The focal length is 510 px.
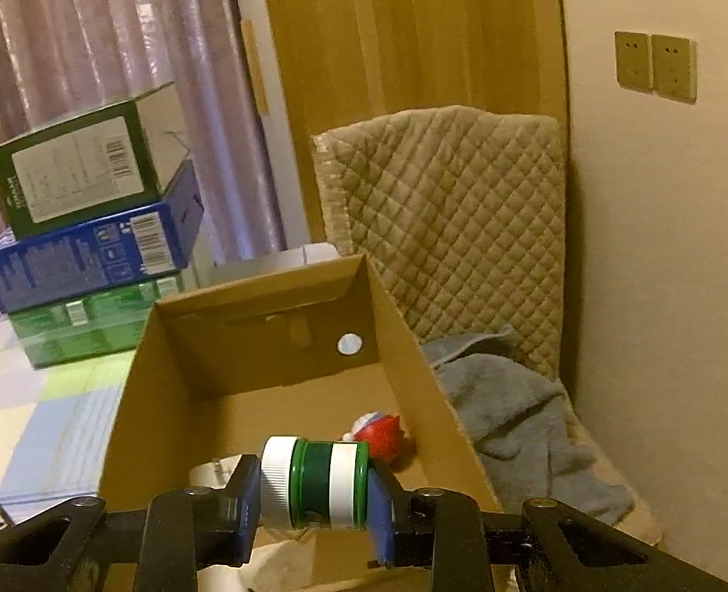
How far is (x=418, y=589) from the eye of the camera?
0.662ft

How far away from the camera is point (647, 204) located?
0.725 meters

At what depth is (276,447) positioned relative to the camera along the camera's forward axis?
0.430ft

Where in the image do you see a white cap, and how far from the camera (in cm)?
[279, 482], 12.3 cm

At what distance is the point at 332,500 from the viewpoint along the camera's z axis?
123 mm

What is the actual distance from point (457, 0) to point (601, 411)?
0.809 metres

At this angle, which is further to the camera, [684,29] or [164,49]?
[164,49]

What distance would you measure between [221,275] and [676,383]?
2.475ft

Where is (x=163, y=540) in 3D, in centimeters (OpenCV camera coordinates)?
(-3.1, 3.8, 7.0)

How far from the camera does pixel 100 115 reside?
496 mm

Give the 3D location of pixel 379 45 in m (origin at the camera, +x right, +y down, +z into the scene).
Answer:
(0.031, -0.387, 0.734)

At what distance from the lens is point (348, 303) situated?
0.509 meters

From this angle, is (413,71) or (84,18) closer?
(413,71)

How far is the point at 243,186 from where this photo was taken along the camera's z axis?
1623mm

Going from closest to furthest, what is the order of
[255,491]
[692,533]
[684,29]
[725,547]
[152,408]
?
[255,491], [152,408], [684,29], [725,547], [692,533]

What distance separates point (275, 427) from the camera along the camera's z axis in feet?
1.587

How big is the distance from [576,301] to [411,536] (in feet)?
3.258

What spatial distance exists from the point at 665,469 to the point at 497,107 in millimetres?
688

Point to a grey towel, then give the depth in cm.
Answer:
(512, 420), 75.7 cm
